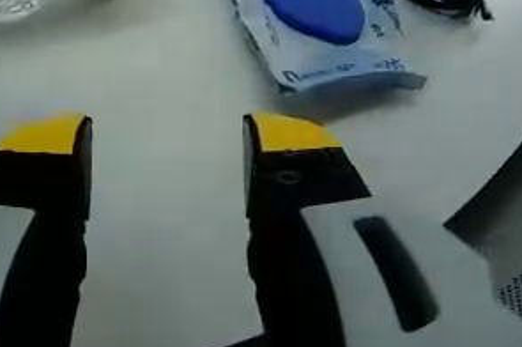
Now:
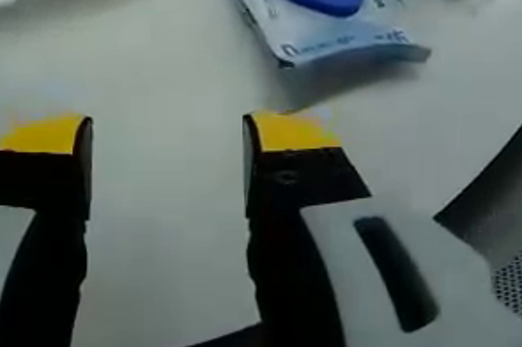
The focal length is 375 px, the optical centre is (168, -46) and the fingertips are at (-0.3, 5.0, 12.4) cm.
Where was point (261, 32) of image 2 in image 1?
[263, 59]
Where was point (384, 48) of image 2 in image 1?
[382, 76]
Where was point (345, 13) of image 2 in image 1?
[346, 41]
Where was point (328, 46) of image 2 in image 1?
[328, 73]
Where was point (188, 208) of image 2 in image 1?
[189, 218]
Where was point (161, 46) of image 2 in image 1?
[167, 68]
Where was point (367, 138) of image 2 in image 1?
[364, 160]
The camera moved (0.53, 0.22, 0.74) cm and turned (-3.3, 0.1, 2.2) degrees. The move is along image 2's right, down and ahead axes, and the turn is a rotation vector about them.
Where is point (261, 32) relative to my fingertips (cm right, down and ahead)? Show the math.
In image 1: (263, 59)
Lens distortion: small
Without the rotation = (263, 59) rotated by (3.3, -0.1, -2.2) degrees = (264, 32)
Disparity in x = 264 - 261 = 3 px, too small to triangulate
Depth ≈ 21.1 cm
Right of the camera ≈ 5.4 cm
Down from the camera ≈ 4.6 cm
From the fingertips = (right, down, depth) - fingertips = (5.4, 4.6, 21.1) - (-0.3, 5.0, 12.4) = (5.7, -0.4, 8.7) cm
If I closed now, would that point be between the fingertips? no
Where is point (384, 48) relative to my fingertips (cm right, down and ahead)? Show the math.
In image 1: (382, 76)
Lens distortion: too large to triangulate
Depth ≈ 18.6 cm
Right of the camera ≈ 12.6 cm
Down from the camera ≈ 5.4 cm
From the fingertips = (right, down, depth) - fingertips = (12.6, 5.4, 18.6) - (-0.3, 5.0, 12.4) = (12.9, 0.4, 6.2) cm
If I closed now, would that point be between the fingertips? no
